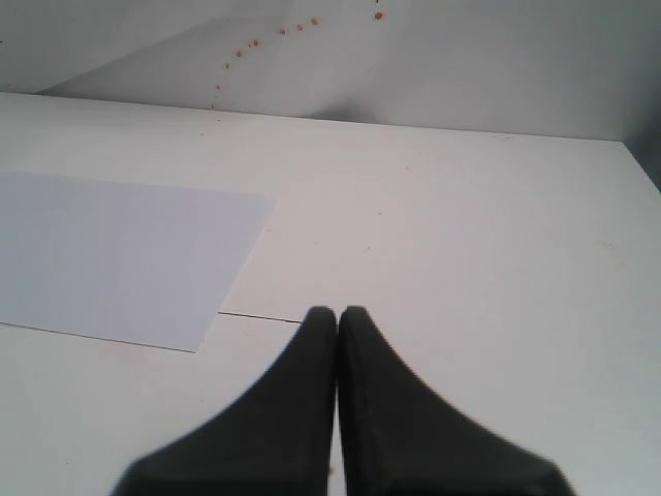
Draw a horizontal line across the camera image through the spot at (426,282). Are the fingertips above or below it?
In the camera image, the fingertips are below the spot at (426,282).

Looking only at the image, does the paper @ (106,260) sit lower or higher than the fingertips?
In the image, the paper @ (106,260) appears higher than the fingertips.

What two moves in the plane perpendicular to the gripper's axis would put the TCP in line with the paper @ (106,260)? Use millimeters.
Move 183 mm left and 101 mm down.

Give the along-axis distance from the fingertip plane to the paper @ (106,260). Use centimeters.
Roughly 29.0 cm ahead of the tips.

